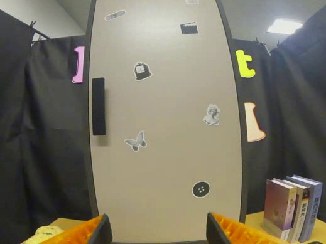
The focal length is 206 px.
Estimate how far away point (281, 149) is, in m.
1.17
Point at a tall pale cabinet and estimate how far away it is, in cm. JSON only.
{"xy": [165, 116], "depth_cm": 43.5}
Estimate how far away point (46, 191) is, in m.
1.01
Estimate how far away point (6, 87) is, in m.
1.01
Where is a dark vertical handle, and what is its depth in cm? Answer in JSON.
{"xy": [98, 106], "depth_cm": 42.7}
